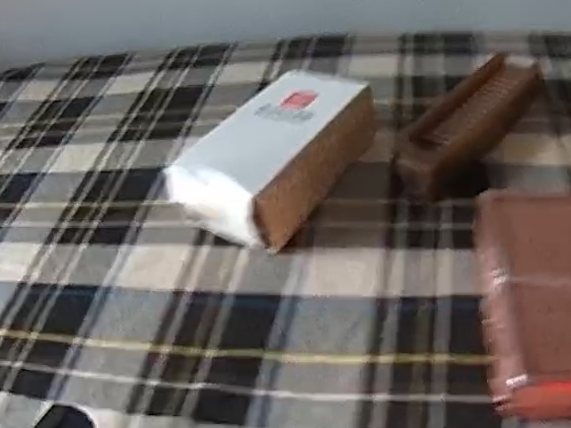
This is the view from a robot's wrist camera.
Drag the brown box @ 560,315 horizontally toward the nearest side edge of the frame. Which of its sides is at the front, right or left?
right
Which side edge of the image is the brown comb close to, right or left?
right
